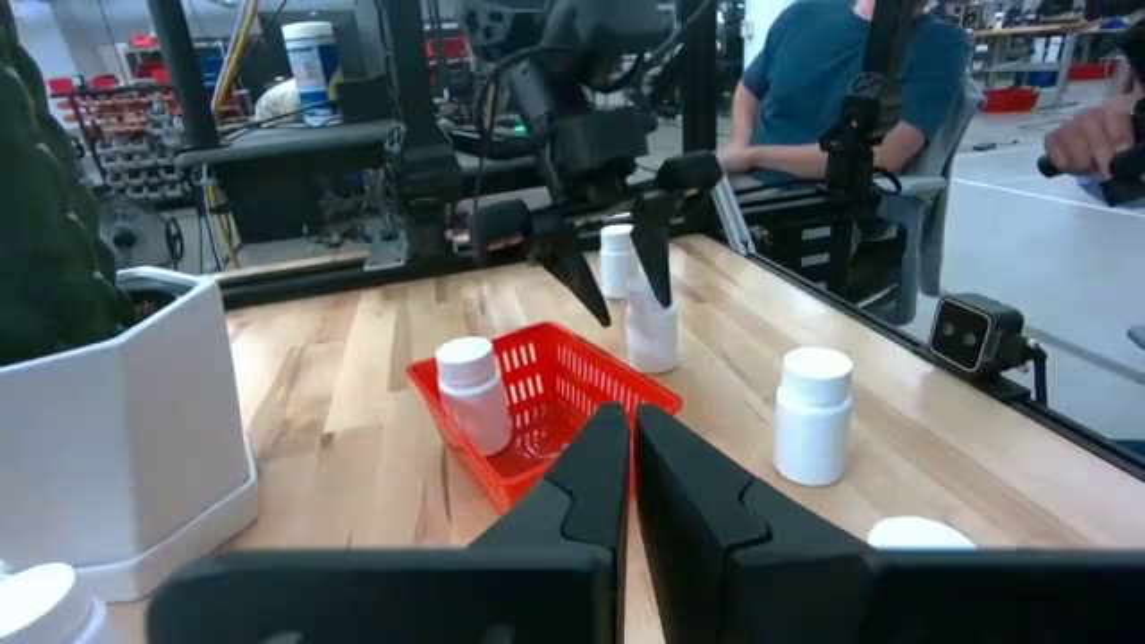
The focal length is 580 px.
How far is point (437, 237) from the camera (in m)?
0.715
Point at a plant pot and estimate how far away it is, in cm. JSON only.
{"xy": [129, 474], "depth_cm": 27.9}
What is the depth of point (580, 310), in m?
0.588
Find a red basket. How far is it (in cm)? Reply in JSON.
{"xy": [562, 376], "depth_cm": 41.5}
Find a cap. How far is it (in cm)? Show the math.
Position in the image: (467, 358)
Edges: (438, 366), (495, 356)
Apparent span = sqrt((495 - 438)^2 + (366 - 356)^2) = 58 px
Real span ≈ 3.5 cm
Distance from the camera = focal length * real span / apparent span = 580 * 3.5 / 58 = 35.0 cm
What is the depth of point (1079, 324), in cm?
187.6
